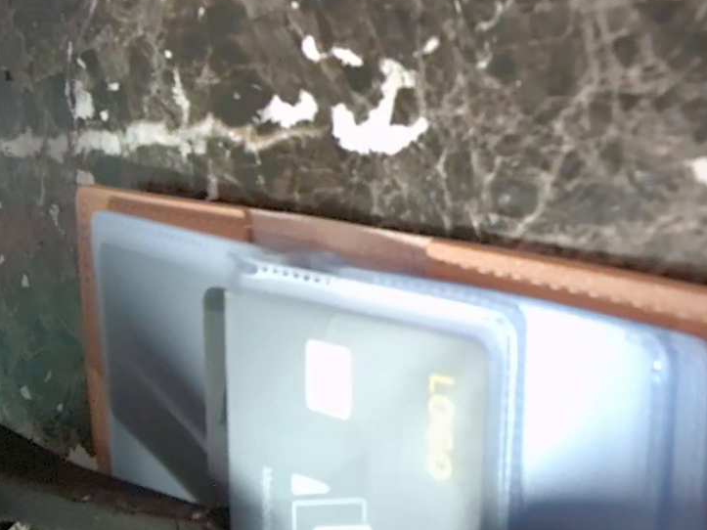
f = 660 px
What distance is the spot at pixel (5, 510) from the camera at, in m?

Approximately 0.149m

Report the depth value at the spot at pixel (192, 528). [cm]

Approximately 13.5cm

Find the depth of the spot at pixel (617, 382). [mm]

Approximately 79mm

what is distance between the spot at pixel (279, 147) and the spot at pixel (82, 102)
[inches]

Approximately 2.9in

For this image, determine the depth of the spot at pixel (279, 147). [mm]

Approximately 129mm

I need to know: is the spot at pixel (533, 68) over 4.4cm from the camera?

Yep

